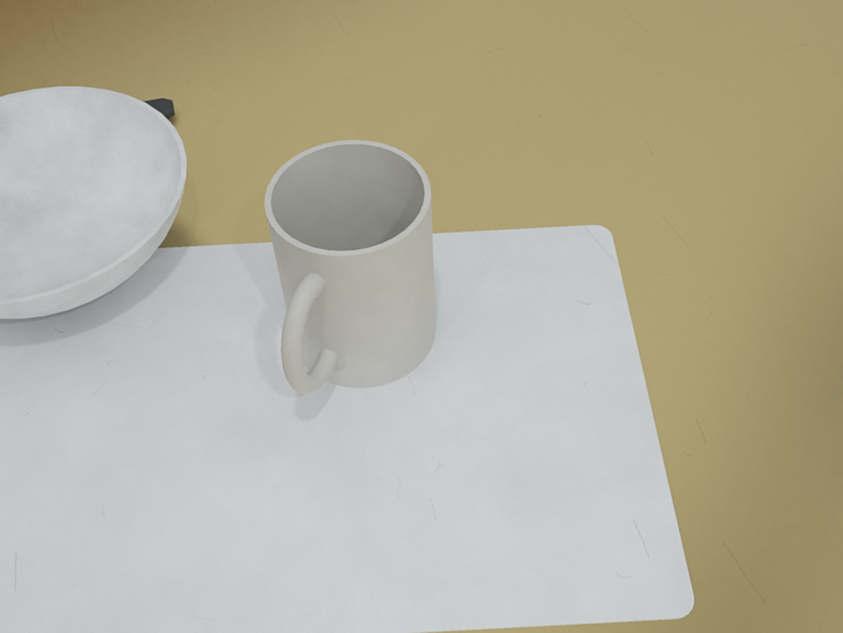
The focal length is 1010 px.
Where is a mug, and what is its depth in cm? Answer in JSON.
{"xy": [357, 289], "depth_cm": 47.3}
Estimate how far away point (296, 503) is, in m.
0.491
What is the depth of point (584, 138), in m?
0.657
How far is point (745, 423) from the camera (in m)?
0.513
